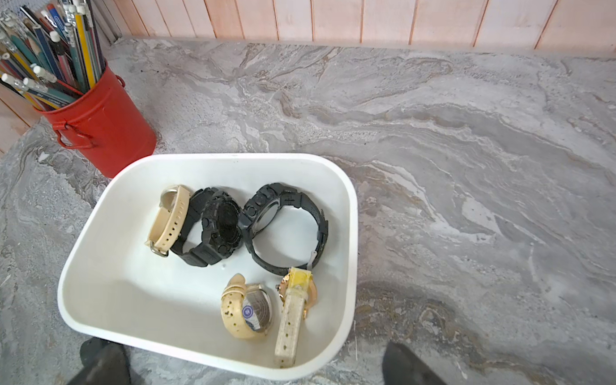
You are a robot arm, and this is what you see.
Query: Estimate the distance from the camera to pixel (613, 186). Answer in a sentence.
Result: Judging by eye, pixel (613, 186) is 11.8 inches from the camera.
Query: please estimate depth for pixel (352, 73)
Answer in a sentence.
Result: Pixel (352, 73) is at a depth of 16.9 inches.
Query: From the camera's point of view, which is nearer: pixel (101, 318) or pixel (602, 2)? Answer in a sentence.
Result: Of pixel (101, 318) and pixel (602, 2), the lower depth value goes to pixel (101, 318).
